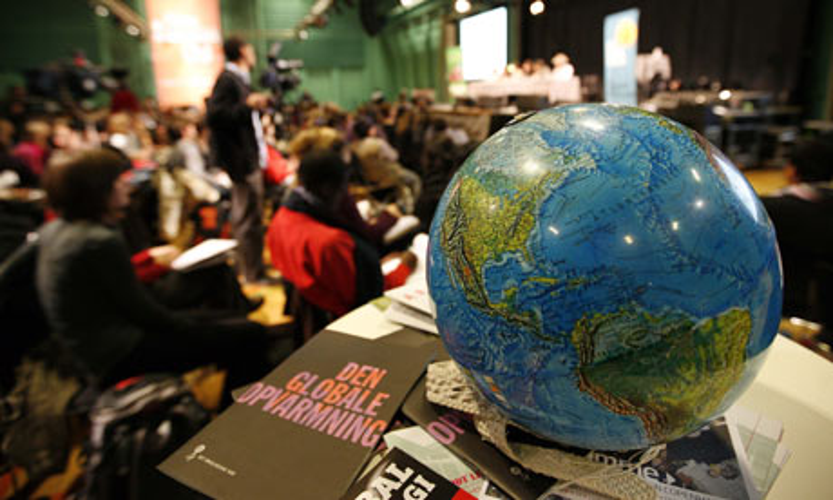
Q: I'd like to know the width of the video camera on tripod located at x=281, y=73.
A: I'd estimate 24cm.
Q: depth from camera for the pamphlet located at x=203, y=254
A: Depth: 191cm.
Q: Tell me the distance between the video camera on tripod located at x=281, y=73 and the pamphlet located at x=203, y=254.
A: They're about 242cm apart.
